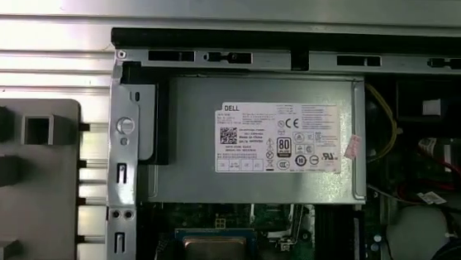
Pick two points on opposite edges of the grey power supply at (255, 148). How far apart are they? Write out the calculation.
True size ≈ 7.7 cm
Opposite edges: (255, 202), (256, 75)
Size in the image = √((256 - 255)² + (202 - 75)²) = 127 px
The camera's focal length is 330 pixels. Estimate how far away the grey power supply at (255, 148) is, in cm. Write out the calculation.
Depth = focal length × true size / size in the image = 330 × 7.7 / 127 = 20.0 cm
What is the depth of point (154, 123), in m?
0.188
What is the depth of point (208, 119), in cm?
20.0
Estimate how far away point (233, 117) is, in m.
0.201
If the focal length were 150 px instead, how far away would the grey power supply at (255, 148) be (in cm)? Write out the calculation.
Depth = focal length × true size / size in the image = 150 × 7.7 / 127 = 9.1 cm
